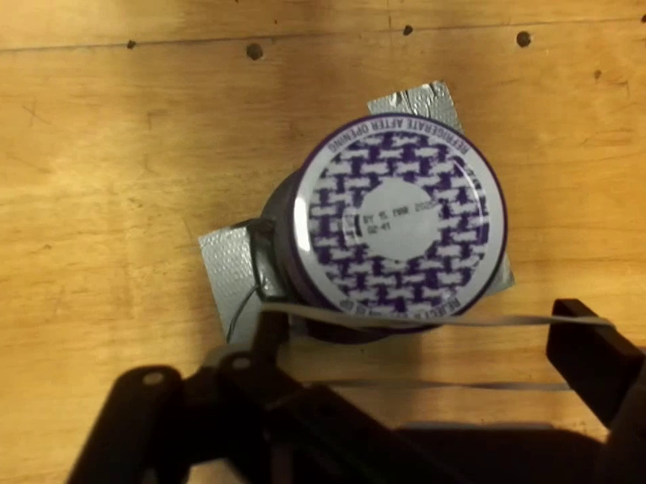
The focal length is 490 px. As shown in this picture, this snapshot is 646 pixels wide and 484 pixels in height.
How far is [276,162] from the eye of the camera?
0.915 ft

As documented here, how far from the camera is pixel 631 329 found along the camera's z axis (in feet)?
0.93

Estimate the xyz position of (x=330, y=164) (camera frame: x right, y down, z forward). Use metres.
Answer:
(0.002, -0.023, 0.144)

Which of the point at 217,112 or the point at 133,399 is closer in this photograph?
the point at 133,399

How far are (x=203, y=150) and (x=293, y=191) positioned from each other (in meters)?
0.15

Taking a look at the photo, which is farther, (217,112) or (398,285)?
(217,112)

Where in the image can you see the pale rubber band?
(500, 321)

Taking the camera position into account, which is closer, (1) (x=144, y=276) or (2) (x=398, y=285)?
(2) (x=398, y=285)

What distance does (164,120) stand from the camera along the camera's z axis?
0.28m

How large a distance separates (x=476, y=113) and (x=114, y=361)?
246mm

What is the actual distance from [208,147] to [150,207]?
46 mm

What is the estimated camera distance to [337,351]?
0.27m

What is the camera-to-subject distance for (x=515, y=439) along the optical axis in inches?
3.62

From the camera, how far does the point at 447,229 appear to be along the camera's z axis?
0.14 m

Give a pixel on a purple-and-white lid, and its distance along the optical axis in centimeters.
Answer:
(400,218), 14.4 centimeters

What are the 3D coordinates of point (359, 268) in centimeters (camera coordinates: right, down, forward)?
(1.1, 0.8, 14.2)

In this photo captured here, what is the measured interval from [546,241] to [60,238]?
27.2 cm

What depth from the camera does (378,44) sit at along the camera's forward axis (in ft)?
0.94

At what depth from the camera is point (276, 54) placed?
283 mm
